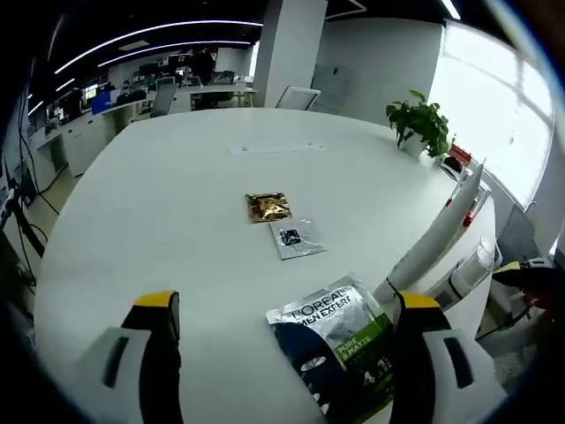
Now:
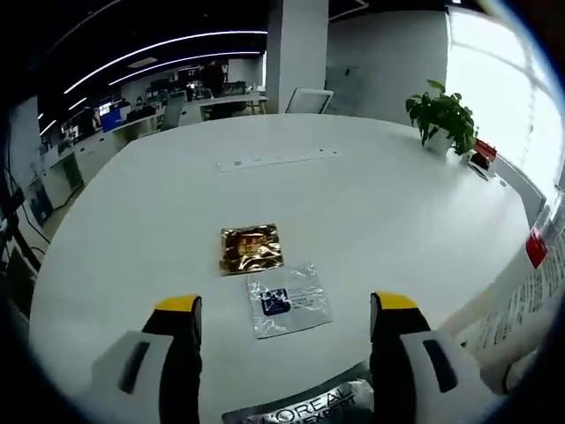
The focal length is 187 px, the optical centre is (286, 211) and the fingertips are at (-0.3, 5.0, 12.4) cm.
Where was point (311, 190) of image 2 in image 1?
[305, 173]
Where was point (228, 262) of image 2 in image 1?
[254, 215]
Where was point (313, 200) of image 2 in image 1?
[307, 179]
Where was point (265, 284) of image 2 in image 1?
[282, 227]
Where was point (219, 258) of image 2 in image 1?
[247, 212]
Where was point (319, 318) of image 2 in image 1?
[318, 248]
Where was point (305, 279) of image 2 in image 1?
[307, 225]
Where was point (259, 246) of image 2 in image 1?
[274, 205]
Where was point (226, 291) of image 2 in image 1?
[255, 233]
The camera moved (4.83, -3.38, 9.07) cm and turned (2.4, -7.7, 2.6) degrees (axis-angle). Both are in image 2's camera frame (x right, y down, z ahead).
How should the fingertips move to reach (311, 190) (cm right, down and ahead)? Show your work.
Same point in image 1: (305, 173)
Lens distortion: small
Without the rotation = (305, 173) rotated by (-2.4, 7.7, -2.6) degrees = (329, 179)
Shift in x = 329 − 311 = 18 px
Pixels from centre = 329 − 286 = 43 px
Depth = (focal length × move right − pixels from centre × move ahead) / shift = (187 × 4.83 − 43 × 9.07) / 18 = (903.21 − 390.01) / 18 = 513.2 / 18 = 28.5 cm
Right of the camera = (x − centre x) × depth / focal length = (311 − 286) × 28.5 / 187 = 3.8 cm
Down from the camera = (y − centre y) × depth / focal length = (190 − 211) × 28.5 / 187 = -3.2 cm
From the fingertips = (right, down, depth) − fingertips = (3.8, -3.2, 28.5) − (-0.3, 5.0, 12.4) = (4.1, -8.2, 16.1) cm
Is that point where the fingertips would close? no
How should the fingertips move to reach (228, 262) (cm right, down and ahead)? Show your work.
Same point in image 1: (254, 215)
Lens distortion: small
Without the rotation = (254, 215) rotated by (-2.4, 7.7, -2.6) degrees = (280, 224)
Shift in x = 280 − 228 = 52 px
Pixels from centre = 280 − 286 = -6 px
Depth = (focal length × move right − pixels from centre × move ahead) / shift = (187 × 4.83 − (-6) × 9.07) / 52 = (903.21 − (-54.42)) / 52 = 957.63 / 52 = 18.4 cm
Right of the camera ≈ -6.1 cm
Down from the camera ≈ 5.4 cm
From the fingertips = (right, down, depth) − fingertips = (-6.1, 5.4, 18.4) − (-0.3, 5.0, 12.4) = (-5.8, 0.4, 6.0) cm
Is that point where the fingertips would close? no
